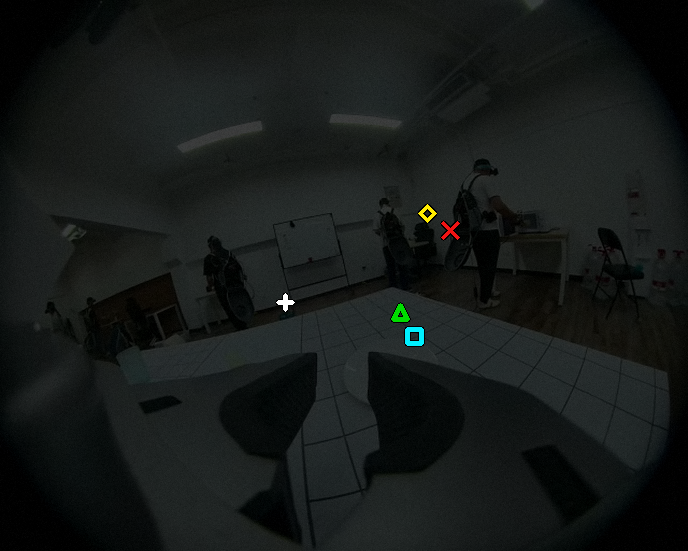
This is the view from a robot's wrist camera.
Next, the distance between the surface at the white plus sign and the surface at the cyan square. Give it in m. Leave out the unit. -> 3.40
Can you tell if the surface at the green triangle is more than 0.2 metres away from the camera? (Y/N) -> Y.
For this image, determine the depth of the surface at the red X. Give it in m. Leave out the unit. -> 3.16
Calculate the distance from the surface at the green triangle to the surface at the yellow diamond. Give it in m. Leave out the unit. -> 4.11
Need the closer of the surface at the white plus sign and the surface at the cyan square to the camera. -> surface at the cyan square
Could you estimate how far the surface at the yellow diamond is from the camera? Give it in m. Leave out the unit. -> 3.67
